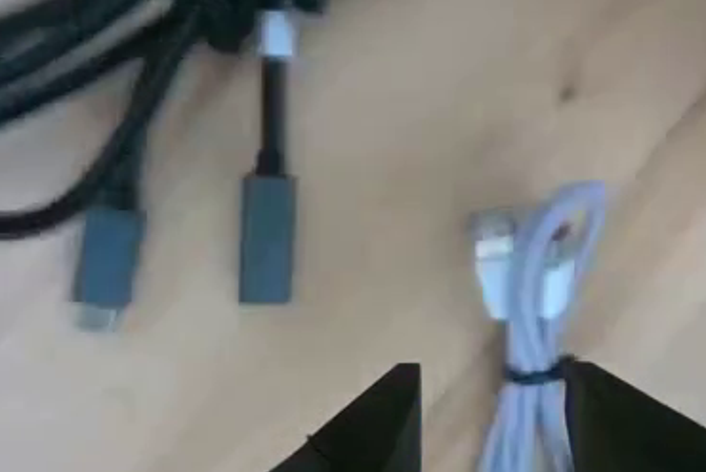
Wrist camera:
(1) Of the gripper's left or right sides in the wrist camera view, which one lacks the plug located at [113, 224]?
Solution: right
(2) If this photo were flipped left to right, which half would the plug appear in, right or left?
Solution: right
